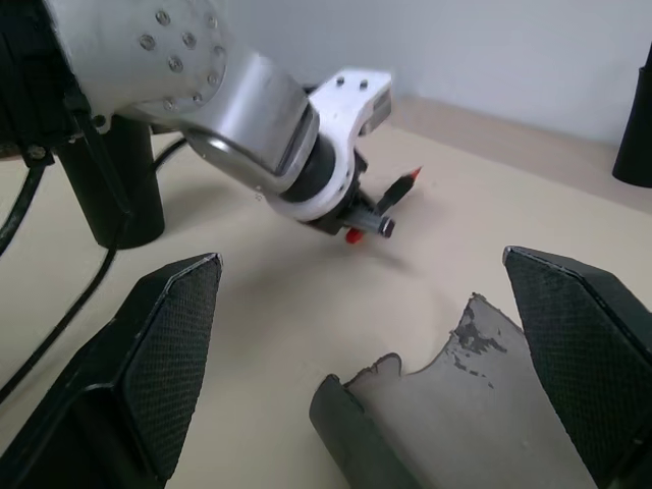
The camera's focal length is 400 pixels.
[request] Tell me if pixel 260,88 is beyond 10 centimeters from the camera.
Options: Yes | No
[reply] Yes
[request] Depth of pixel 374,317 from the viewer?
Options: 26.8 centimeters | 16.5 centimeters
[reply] 26.8 centimeters
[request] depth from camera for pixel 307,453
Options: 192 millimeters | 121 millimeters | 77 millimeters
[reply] 192 millimeters
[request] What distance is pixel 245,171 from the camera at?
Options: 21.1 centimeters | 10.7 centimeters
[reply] 21.1 centimeters
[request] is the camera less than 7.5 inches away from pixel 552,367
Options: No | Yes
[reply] Yes
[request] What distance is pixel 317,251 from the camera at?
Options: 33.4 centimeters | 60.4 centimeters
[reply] 33.4 centimeters
